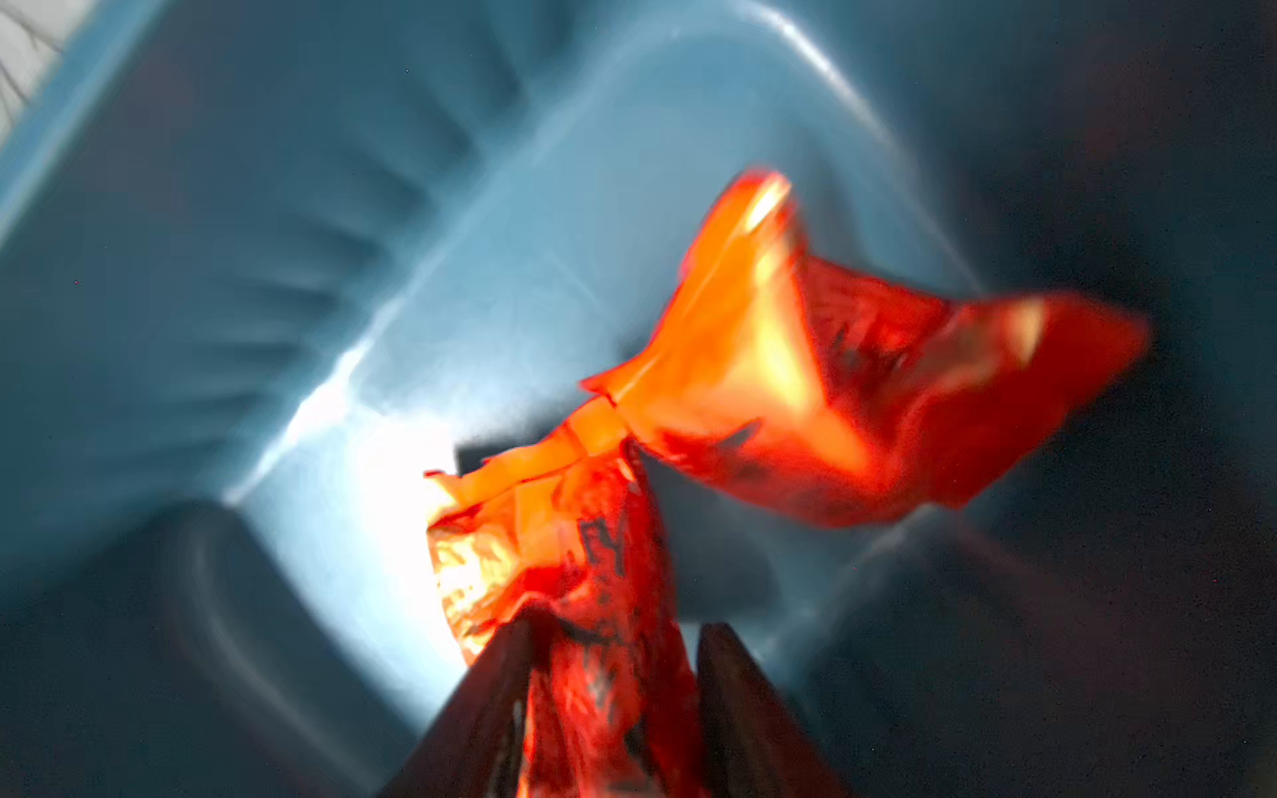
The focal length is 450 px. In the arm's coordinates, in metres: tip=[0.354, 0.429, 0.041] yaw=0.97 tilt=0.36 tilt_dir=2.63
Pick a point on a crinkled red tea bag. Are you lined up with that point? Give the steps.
Crinkled red tea bag: at (586, 546)
Where the gripper would land: (621, 646)
Error right in the image ≈ -0.006 m
Error up in the image ≈ 0.024 m
Image right, in the arm's axes = (cos(yaw), sin(yaw)) = (cos(0.97), sin(0.97)) = (0.565, 0.825)
Image up, in the arm's axes = (-sin(yaw), cos(yaw)) = (-0.825, 0.565)
Move = error right × image right + error up × image up = -0.006 × (0.565, 0.825) + 0.024 × (-0.825, 0.565) = (-0.023, 0.009) m
Target = tip + move = (0.354, 0.429) + (-0.023, 0.009) = (0.331, 0.438) m
Length of the move = √((-0.023)² + 0.009²) = 0.025 m
Lined up (within 0.02 m)? 0.025 ≥ 0.02, so no
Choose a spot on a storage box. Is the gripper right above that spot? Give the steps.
Storage box: at (207, 277)
Where the gripper would land: (621, 646)
Error right in the image ≈ -0.071 m
Error up in the image ≈ 0.070 m
Image right, in the arm's axes = (cos(yaw), sin(yaw)) = (cos(0.97), sin(0.97)) = (0.565, 0.825)
Image up, in the arm's axes = (-sin(yaw), cos(yaw)) = (-0.825, 0.565)
Move = error right × image right + error up × image up = -0.071 × (0.565, 0.825) + 0.070 × (-0.825, 0.565) = (-0.098, -0.019) m
Target = tip + move = (0.354, 0.429) + (-0.098, -0.019) = (0.256, 0.410) m
Length of the move = √((-0.098)² + (-0.019)²) = 0.100 m
Lined up (within 0.02 m)? 0.100 ≥ 0.02, so no
